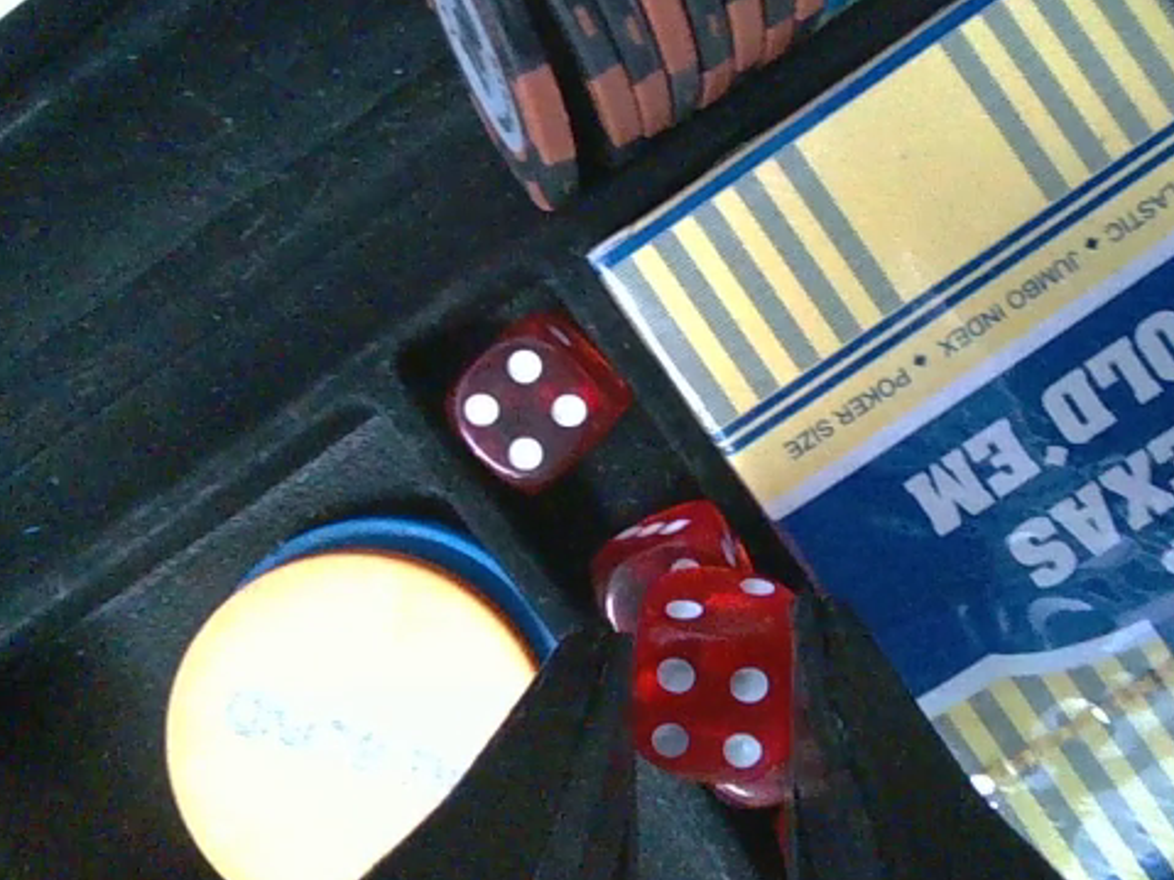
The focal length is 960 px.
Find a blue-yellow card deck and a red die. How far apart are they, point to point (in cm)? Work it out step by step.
Blue-yellow card deck: at (1020, 329), depth ≈ 9.8 cm
Red die: at (540, 398), depth ≈ 10.7 cm
Difference in the image plane ≈ 5.1 cm
Depth difference = 10.7 - 9.8 = 0.9 cm
Straight-line distance = √(difference in the image plane² + depth difference²) = √(5.1² + 0.9²) = 5.2 cm
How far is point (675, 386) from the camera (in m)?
0.102
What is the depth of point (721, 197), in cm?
10.0
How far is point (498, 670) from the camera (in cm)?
11.7
